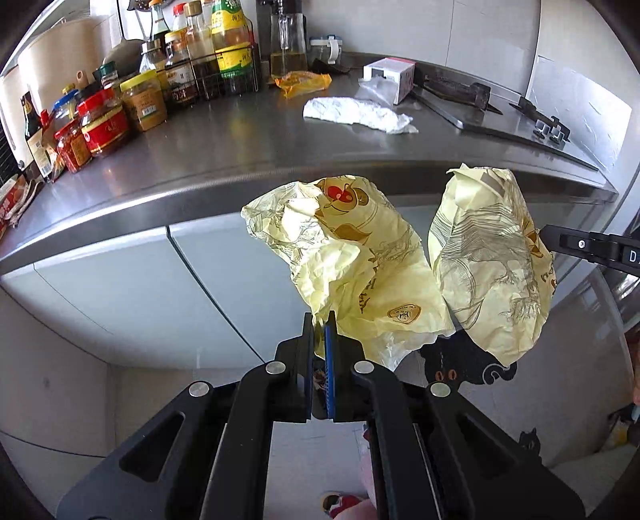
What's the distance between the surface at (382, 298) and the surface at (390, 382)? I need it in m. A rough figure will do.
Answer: 0.06
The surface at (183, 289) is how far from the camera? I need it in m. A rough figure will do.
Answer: 0.34
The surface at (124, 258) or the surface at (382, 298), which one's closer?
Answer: surface at (382, 298)
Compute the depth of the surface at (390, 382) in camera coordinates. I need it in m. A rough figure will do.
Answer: 0.07
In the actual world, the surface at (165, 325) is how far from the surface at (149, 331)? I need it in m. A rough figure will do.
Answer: 0.08
